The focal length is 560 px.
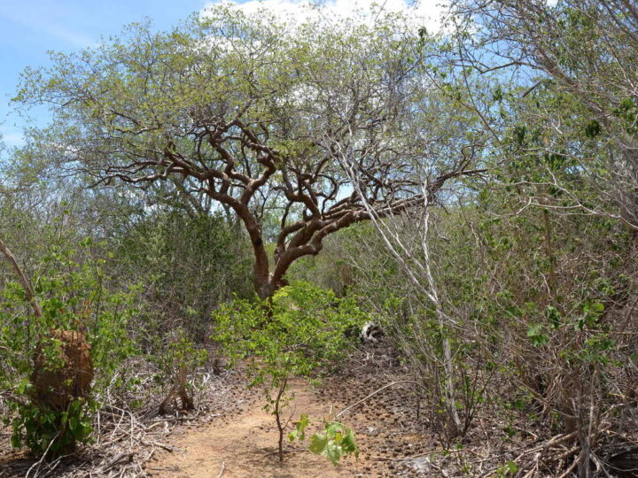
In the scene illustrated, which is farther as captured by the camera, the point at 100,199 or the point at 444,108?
the point at 100,199

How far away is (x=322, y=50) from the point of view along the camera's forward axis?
1041cm

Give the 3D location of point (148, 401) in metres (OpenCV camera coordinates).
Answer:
(-2.21, 2.10, 7.26)

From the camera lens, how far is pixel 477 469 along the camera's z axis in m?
4.48

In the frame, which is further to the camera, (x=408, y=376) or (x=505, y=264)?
(x=408, y=376)

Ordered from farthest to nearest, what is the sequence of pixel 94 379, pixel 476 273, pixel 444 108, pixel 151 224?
1. pixel 151 224
2. pixel 444 108
3. pixel 94 379
4. pixel 476 273

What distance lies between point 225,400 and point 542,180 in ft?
18.4

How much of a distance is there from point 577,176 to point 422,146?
8.56 feet

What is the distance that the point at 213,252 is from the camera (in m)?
10.7

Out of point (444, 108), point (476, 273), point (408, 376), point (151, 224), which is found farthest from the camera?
point (151, 224)

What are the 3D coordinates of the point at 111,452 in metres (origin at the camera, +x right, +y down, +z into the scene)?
(-1.96, 2.02, 5.31)

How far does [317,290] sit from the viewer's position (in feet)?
23.3

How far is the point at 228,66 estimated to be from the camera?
10.4m

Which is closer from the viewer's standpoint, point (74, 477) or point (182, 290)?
point (74, 477)

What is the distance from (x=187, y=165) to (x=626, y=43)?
8.69m

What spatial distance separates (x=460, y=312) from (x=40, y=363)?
11.9 feet

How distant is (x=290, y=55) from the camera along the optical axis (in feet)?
34.4

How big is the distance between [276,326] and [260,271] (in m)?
6.57

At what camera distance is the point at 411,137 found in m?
7.34

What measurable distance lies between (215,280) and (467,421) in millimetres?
6357

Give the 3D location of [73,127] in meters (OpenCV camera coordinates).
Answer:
(-4.77, -2.16, 10.93)

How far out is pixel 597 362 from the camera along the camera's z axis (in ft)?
12.3

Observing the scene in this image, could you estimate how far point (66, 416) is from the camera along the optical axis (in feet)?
16.0
